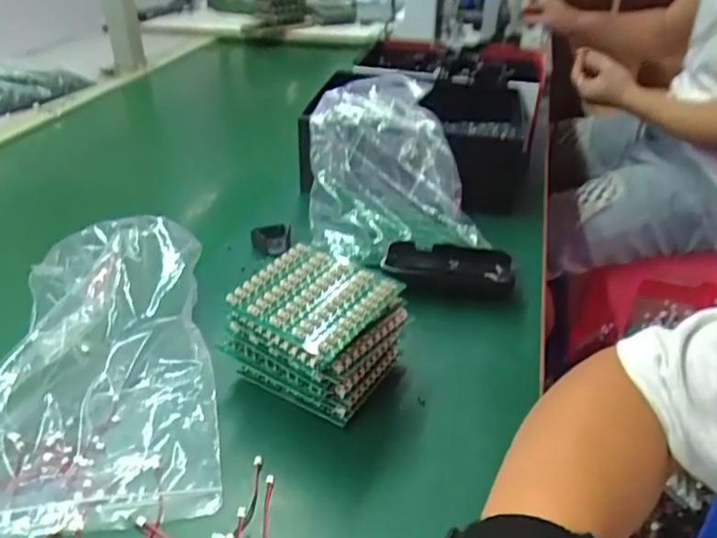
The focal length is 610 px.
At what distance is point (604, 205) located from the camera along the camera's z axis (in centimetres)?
105.9

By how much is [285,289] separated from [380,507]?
0.144 meters

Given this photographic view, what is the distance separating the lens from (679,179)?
1.069m

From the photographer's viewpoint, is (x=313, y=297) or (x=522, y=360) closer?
(x=313, y=297)

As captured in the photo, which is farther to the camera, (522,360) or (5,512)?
(522,360)

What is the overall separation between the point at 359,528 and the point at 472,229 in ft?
1.006

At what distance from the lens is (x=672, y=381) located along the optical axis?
0.315 m

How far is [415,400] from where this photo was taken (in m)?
0.412

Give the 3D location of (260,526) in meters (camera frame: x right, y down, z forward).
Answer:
(-0.054, 0.141, 0.334)

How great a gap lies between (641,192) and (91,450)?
0.987 metres

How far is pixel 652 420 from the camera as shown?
320mm

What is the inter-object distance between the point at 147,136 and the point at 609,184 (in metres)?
0.889

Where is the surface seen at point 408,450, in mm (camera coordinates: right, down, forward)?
(32, 115, 383)

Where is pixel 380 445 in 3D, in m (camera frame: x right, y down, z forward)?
(0.014, 0.113, 0.386)

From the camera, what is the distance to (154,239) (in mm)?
464

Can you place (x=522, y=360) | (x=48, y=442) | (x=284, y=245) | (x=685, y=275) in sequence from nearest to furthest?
(x=48, y=442) → (x=522, y=360) → (x=284, y=245) → (x=685, y=275)

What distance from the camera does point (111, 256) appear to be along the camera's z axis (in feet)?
1.380

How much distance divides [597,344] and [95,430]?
2.753 feet

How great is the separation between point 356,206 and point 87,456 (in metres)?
0.321

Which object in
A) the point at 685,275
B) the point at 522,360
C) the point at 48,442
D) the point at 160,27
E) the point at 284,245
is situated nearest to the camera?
the point at 48,442

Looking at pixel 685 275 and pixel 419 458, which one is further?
pixel 685 275

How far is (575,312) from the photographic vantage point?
131.2 centimetres

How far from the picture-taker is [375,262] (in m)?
0.556
